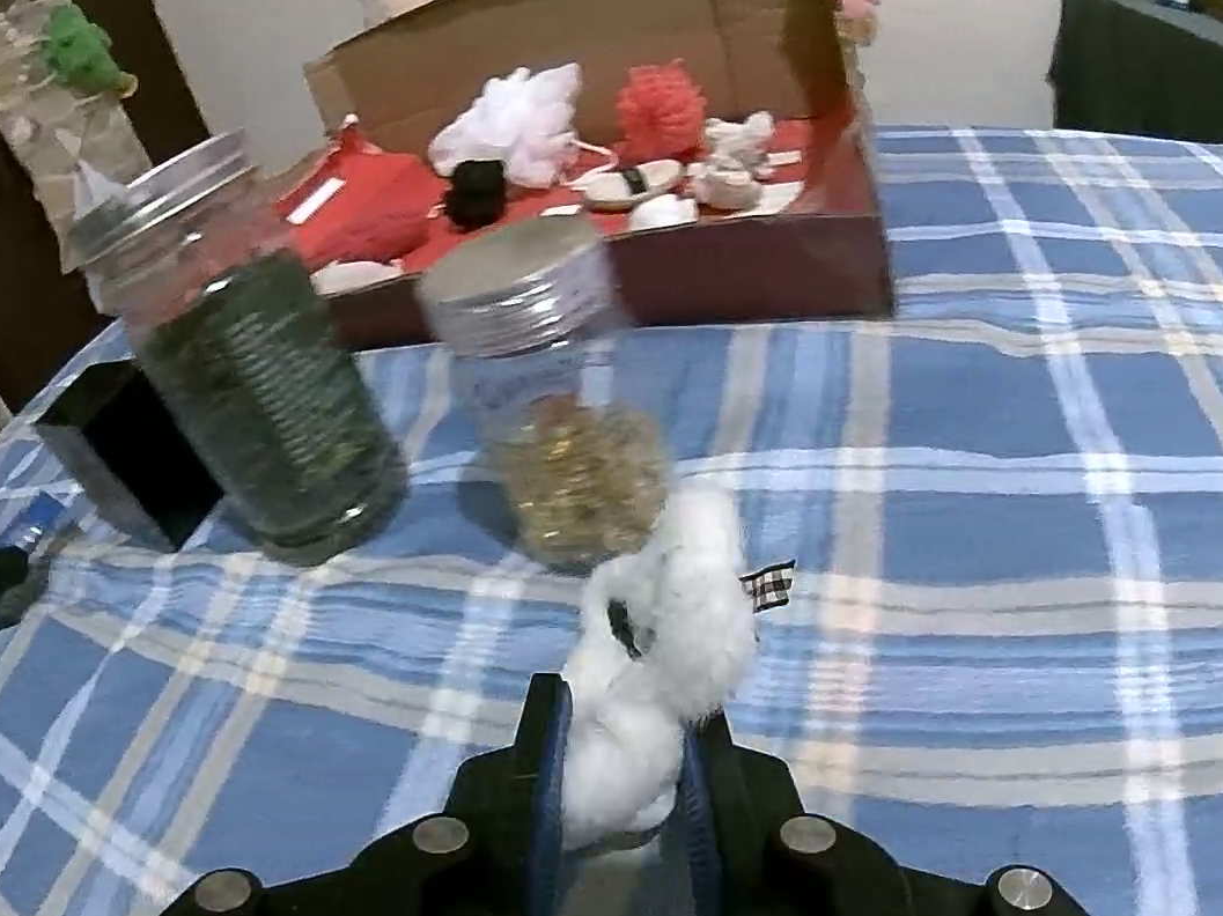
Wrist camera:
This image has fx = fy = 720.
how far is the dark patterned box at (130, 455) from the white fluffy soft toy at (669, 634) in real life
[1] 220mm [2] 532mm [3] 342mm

[1] 220mm

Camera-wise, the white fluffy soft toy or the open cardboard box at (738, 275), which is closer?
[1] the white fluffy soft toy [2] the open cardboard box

[1] the white fluffy soft toy

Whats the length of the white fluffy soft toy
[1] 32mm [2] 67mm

[2] 67mm

